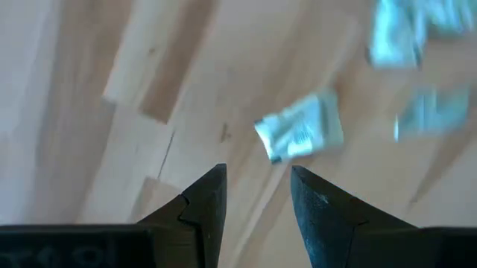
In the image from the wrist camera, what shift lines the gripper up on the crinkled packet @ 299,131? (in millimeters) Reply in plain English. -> Needs 30 mm to the right and 2 mm up to point at the crinkled packet @ 299,131.
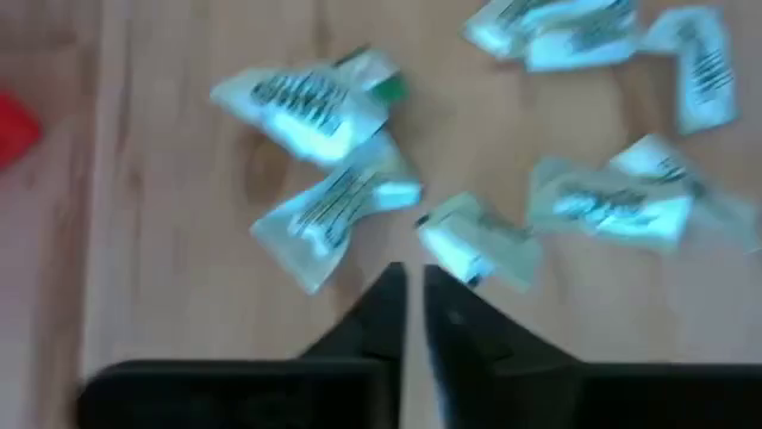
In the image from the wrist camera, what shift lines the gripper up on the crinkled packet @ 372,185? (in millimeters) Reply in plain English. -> Needs 15 mm to the left and 17 mm up to point at the crinkled packet @ 372,185.
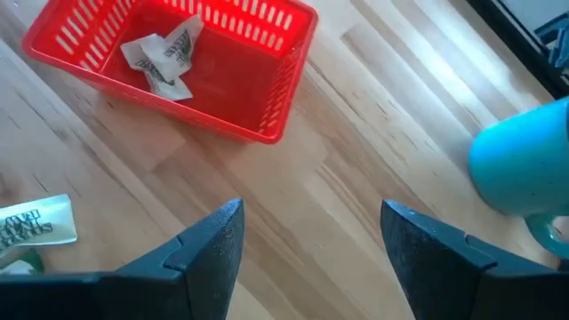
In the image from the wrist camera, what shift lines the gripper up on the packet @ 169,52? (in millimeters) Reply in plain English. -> Needs 103 mm to the left and 57 mm up to point at the packet @ 169,52.
